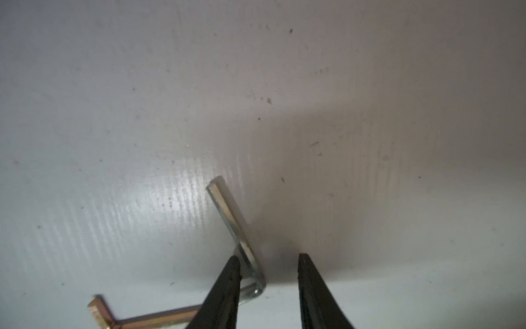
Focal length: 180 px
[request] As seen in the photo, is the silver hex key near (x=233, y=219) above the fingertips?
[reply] Yes.
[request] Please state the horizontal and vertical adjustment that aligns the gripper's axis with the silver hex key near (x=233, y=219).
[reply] In the gripper frame, pointing the fingers straight at the silver hex key near (x=233, y=219) calls for a shift of 1.6 centimeters to the left and 2.3 centimeters up.
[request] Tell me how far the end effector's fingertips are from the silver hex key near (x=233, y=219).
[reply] The silver hex key near (x=233, y=219) is 2.9 centimeters away.
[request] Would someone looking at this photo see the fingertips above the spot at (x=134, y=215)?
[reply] No.
